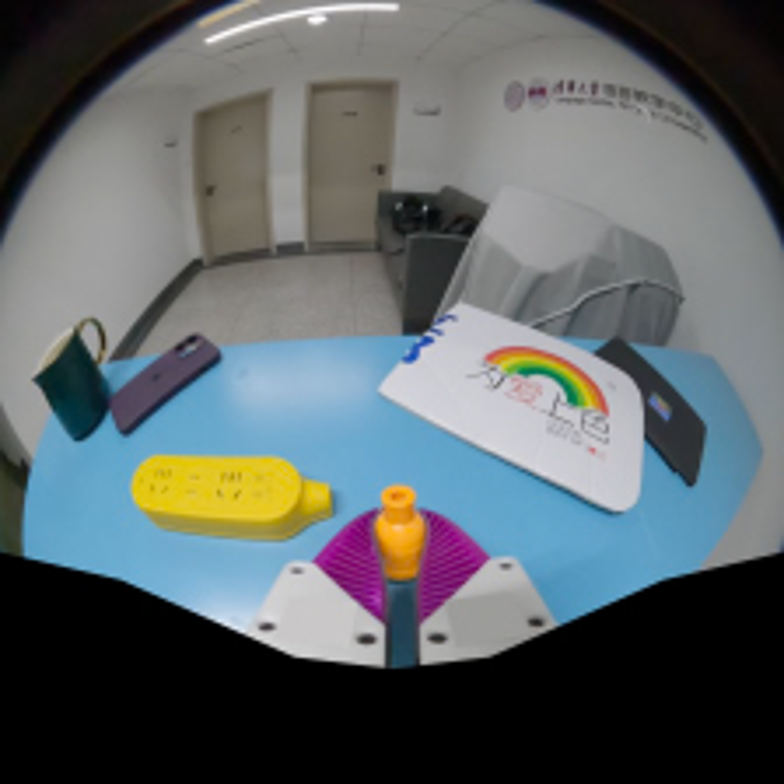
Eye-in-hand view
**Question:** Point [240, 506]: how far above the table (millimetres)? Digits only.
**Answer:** 34

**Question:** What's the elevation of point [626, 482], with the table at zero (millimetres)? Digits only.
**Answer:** 17

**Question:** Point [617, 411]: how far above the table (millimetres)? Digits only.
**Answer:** 18

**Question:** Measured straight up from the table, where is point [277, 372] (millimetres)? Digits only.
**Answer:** 0

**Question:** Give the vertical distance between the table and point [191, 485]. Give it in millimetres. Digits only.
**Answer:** 33

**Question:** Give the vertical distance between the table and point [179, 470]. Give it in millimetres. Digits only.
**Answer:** 32

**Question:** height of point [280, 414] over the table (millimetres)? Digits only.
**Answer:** 0

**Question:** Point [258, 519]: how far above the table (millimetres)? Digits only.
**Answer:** 33

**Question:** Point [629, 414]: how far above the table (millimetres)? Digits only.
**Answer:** 19

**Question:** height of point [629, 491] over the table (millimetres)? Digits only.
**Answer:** 16

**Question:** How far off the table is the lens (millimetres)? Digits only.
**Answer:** 216

